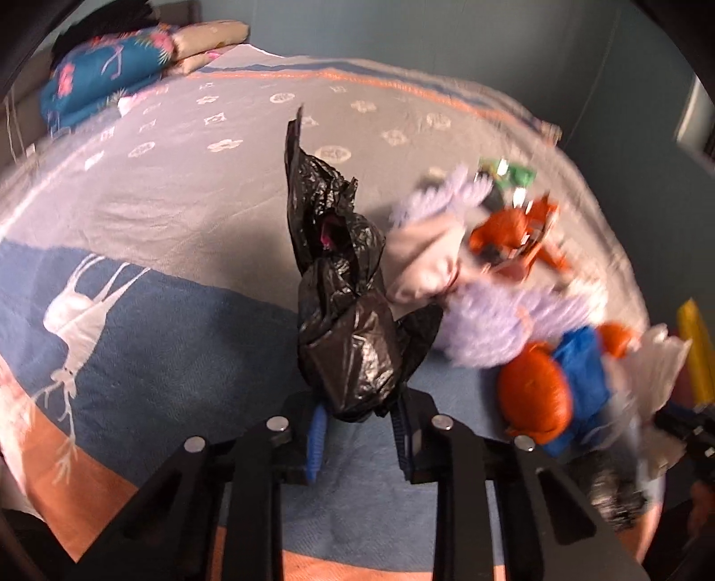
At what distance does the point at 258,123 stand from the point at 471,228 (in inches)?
13.19

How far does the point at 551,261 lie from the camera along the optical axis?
0.770 feet

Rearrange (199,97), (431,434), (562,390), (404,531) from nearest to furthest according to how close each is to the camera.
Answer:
(431,434) < (404,531) < (562,390) < (199,97)

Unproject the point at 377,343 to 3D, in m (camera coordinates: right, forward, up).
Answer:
(0.007, 0.092, -0.013)

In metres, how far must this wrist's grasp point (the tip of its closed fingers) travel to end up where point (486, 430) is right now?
0.085

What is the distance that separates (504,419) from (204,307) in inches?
7.81

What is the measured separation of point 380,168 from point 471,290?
0.213 meters

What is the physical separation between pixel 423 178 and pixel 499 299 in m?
0.205

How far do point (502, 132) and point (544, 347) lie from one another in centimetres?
53.9

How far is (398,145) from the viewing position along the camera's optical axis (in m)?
0.332

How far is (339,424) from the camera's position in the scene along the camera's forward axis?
0.129 meters

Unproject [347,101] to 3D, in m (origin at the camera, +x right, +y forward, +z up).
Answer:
(-0.017, 0.400, 0.367)

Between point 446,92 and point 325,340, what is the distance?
75.9 cm

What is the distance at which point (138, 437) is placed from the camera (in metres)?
0.095

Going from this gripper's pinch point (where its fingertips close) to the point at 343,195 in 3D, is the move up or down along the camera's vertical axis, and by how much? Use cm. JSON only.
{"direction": "up", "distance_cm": 8.2}

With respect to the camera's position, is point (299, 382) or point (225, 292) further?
point (225, 292)

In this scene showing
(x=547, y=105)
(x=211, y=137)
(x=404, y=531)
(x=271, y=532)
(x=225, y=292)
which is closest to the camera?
(x=271, y=532)

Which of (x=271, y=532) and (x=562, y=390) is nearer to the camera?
(x=271, y=532)

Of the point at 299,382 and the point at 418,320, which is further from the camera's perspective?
the point at 299,382

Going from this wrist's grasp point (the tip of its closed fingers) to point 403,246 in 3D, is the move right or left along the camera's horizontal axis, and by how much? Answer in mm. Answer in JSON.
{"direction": "right", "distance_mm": 27}

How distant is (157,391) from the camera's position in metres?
0.114

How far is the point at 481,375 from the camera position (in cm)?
15.5

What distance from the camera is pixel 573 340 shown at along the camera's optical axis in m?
0.145

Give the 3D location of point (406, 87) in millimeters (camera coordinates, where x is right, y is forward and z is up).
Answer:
(120, 507, 526)

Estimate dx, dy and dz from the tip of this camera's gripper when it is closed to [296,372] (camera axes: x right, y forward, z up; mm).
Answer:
(-33, 12, -2)

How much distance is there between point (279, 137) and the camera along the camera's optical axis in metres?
0.308

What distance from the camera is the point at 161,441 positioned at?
0.099m
